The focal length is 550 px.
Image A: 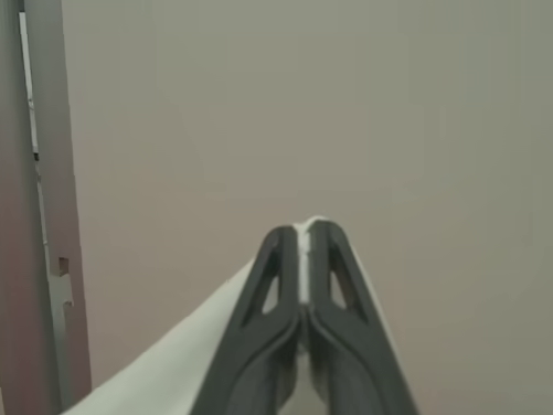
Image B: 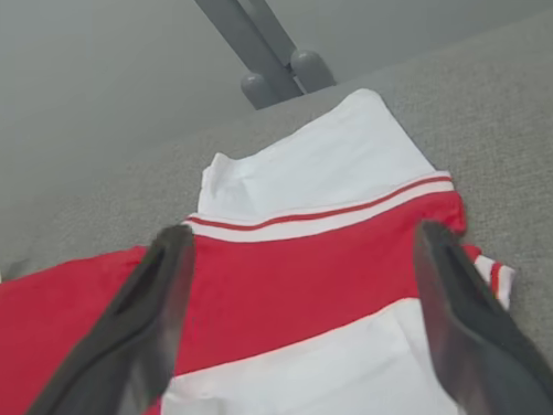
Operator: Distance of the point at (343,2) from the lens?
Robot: The depth is 22.8 in.
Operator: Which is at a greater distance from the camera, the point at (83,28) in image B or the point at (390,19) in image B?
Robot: The point at (83,28) in image B, I'd say.
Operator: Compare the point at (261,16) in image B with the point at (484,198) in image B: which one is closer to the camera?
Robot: The point at (484,198) in image B is closest.
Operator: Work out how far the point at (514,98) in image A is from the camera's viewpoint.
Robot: The depth is 9.8 in.
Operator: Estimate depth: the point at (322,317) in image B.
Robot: The camera is 10.0 in from the point at (322,317) in image B.
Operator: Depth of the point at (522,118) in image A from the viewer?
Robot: Its depth is about 10.0 in.
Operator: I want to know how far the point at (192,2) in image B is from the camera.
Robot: Somewhere near 24.2 in.
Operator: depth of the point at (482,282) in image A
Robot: I'd say 11.3 in.
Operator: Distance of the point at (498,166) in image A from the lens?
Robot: It's 10.5 in away.
